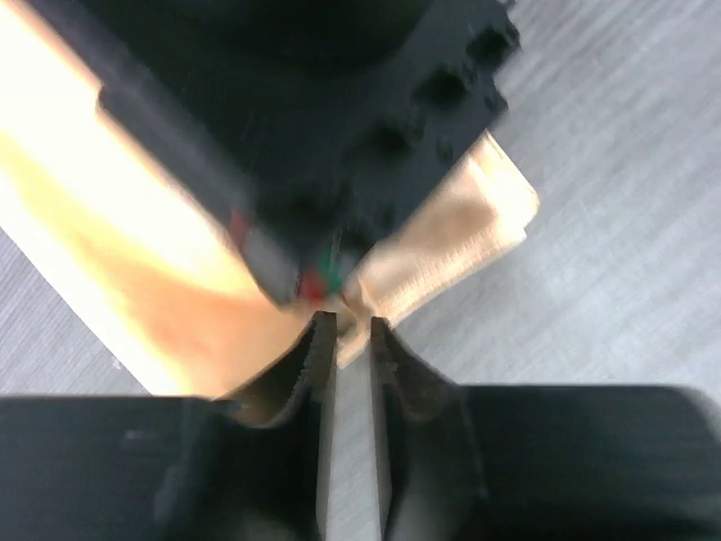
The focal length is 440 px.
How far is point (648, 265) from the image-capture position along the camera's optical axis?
147mm

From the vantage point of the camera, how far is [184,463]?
1.23 inches

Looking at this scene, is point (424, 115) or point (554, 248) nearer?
point (424, 115)

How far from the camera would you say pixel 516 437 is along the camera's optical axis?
32 millimetres

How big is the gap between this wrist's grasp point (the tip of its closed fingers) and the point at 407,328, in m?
0.025

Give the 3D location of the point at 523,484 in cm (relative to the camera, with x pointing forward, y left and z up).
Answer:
(3.0, -1.1, -1.5)

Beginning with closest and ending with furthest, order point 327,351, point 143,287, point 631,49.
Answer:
point 327,351
point 631,49
point 143,287

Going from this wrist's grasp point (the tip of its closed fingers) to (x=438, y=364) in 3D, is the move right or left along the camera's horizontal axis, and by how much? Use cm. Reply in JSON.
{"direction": "right", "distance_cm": 3.2}

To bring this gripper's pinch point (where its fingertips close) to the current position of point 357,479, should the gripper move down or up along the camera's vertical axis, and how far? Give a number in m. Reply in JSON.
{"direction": "down", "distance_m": 0.066}

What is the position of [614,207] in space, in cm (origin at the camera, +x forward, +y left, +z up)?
(14.5, -8.3, 2.1)

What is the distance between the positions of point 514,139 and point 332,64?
3.89 inches

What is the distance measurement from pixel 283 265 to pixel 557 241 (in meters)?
0.115

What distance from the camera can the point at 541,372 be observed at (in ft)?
0.523

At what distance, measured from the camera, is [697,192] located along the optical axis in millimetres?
140

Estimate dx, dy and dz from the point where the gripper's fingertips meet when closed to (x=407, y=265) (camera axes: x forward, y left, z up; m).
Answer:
(0.003, -0.019, 0.021)

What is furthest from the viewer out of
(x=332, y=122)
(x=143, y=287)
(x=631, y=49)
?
(x=143, y=287)

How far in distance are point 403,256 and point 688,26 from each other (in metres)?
0.110

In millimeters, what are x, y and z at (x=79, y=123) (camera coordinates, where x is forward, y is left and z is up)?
(163, 105, 56)

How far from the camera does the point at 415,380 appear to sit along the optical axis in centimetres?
9.1

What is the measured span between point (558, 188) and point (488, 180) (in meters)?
0.024

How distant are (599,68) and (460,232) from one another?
0.067 metres

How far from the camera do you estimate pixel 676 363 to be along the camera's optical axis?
151 mm

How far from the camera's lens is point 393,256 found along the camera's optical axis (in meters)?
0.151

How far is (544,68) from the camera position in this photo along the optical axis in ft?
0.458

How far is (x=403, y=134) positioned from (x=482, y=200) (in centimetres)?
7.9

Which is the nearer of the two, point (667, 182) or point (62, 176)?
point (667, 182)

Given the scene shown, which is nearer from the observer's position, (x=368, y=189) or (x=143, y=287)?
(x=368, y=189)
